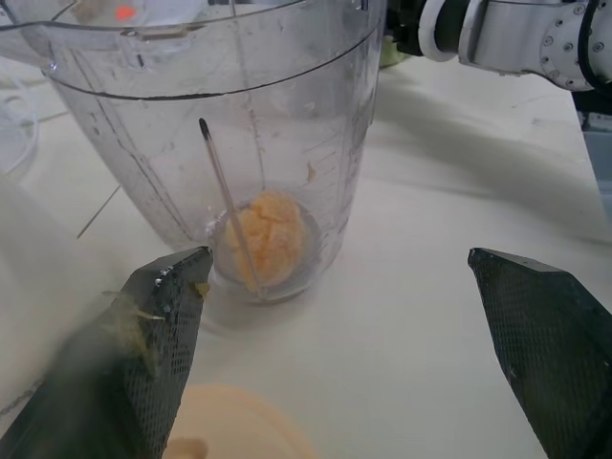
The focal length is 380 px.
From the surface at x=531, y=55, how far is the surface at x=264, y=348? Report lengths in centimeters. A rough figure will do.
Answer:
27cm
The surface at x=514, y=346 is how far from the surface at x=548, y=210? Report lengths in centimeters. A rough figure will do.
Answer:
25cm
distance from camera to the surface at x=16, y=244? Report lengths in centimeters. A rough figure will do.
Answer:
17cm
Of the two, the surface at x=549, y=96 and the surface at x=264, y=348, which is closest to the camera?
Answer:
The surface at x=264, y=348
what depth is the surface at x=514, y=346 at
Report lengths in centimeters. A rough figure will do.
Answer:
8cm
